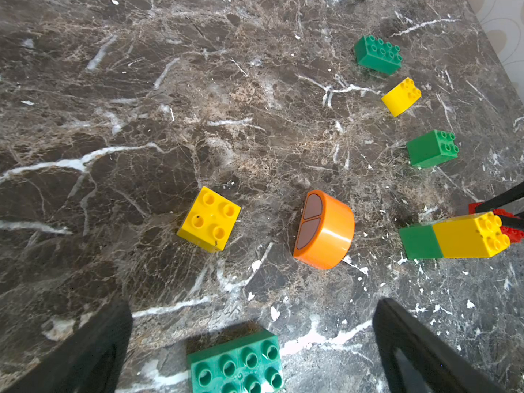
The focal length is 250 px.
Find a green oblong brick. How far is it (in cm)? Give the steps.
Position in the image: (237, 365)
Opposite edges: (190, 373), (280, 359)
Span in the image = √((280 - 190)² + (373 - 359)²) = 91 px
True span ≈ 6.2 cm
Distance = focal length · true span / span in the image = 250 · 6.2 / 91 = 17.0 cm
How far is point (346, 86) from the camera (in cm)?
32.2
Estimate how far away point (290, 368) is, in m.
0.196
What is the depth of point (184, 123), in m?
0.223
